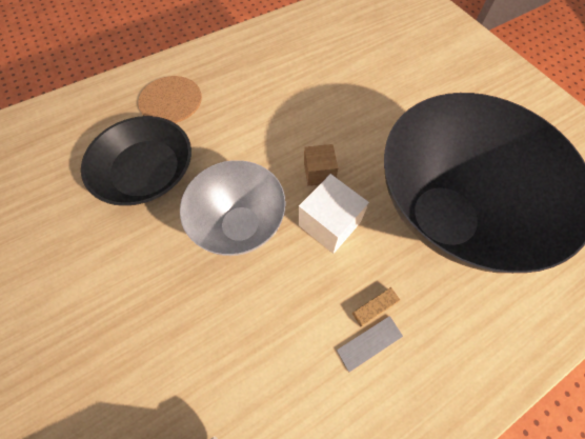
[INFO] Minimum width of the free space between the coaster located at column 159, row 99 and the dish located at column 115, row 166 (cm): 2
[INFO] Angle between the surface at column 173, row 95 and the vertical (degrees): 90
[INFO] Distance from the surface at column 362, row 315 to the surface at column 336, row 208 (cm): 12
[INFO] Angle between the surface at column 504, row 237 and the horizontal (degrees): 55
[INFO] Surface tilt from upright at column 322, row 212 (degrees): 90
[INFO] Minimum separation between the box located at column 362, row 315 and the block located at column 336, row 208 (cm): 7
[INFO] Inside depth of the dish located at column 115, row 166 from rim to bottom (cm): 2
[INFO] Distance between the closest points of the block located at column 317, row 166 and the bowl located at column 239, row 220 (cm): 5
